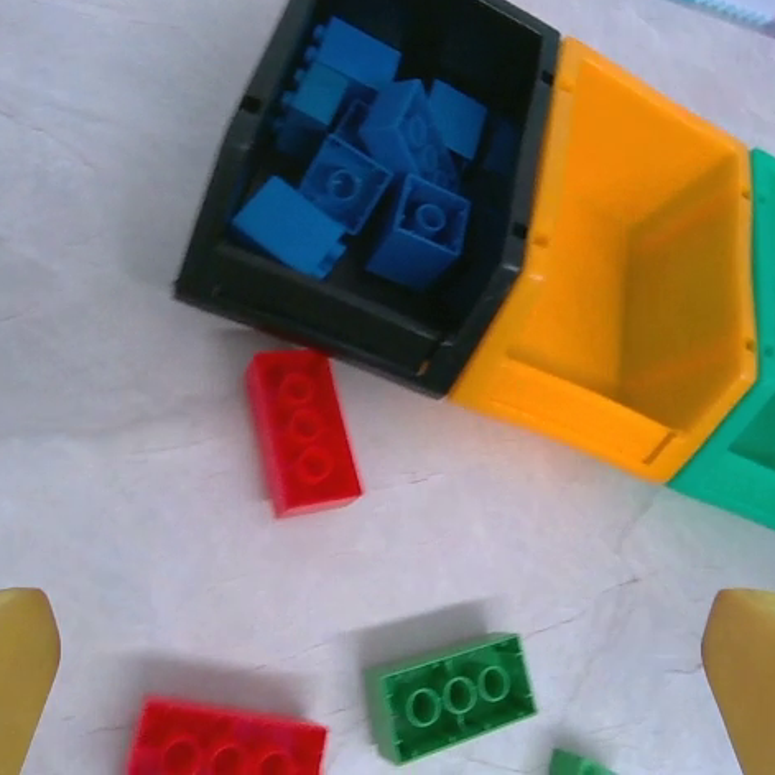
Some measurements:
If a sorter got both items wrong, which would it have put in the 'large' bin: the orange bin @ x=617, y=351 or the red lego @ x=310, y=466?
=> The red lego
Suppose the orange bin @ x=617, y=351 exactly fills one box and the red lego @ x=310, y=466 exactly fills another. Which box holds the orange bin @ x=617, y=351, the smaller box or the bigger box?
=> The bigger box
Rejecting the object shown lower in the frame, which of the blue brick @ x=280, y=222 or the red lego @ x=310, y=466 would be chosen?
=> The blue brick
